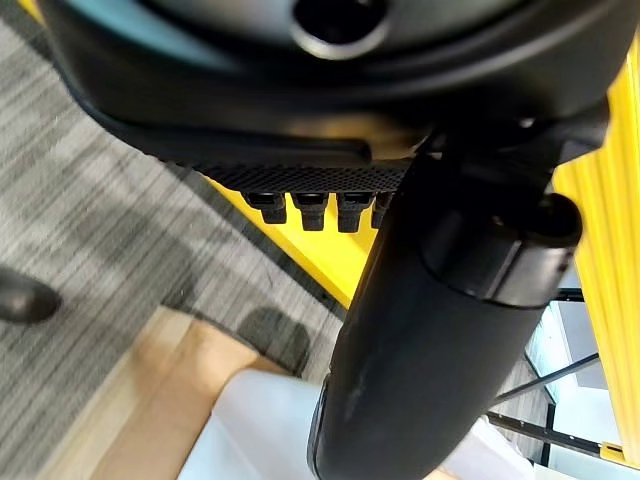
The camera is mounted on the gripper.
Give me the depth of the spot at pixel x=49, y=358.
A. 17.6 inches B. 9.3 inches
A.

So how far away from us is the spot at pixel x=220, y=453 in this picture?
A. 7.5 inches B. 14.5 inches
B.

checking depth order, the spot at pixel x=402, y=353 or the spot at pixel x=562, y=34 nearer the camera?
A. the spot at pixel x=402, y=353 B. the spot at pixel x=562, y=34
B.

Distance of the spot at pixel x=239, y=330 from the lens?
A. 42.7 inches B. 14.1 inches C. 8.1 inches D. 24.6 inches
D.

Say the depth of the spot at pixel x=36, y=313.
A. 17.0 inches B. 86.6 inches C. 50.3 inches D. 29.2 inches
A.

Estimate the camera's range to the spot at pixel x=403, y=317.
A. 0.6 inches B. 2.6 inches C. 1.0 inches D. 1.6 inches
B.

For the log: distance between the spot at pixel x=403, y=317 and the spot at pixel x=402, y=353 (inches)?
0.4 inches

